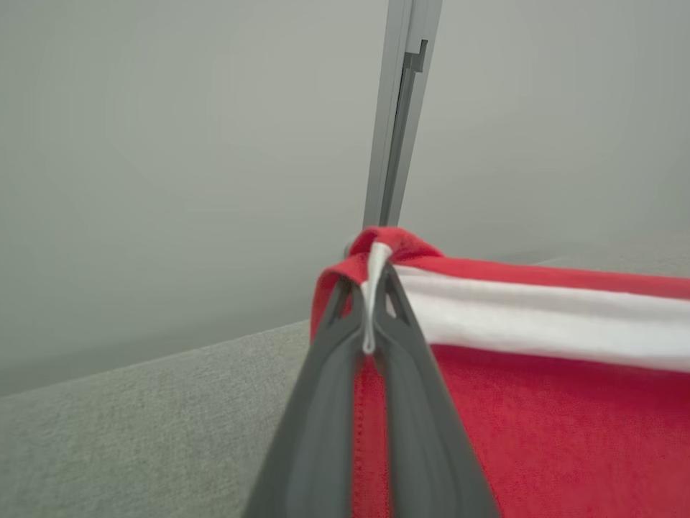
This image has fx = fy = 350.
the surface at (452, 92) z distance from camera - 17 inches
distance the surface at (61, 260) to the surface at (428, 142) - 17 inches
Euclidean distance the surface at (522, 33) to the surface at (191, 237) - 18 inches
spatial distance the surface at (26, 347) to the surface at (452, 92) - 23 inches
